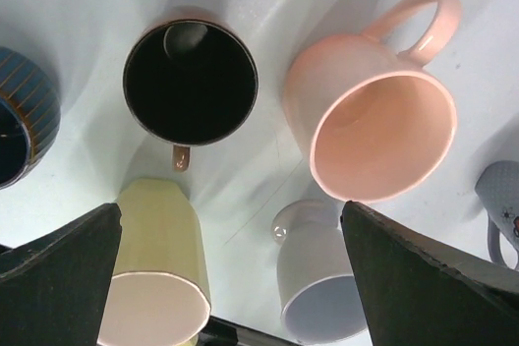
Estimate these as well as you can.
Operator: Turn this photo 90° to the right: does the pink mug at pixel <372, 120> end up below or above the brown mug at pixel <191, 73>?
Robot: below
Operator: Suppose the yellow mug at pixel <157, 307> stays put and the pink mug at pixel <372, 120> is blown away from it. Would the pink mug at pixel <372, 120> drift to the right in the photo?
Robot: yes
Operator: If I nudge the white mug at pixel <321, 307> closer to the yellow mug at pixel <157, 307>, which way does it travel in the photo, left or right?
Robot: left
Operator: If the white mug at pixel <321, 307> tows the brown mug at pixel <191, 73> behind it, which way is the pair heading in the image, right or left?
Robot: right
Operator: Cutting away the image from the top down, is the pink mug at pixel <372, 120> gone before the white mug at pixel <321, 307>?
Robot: yes
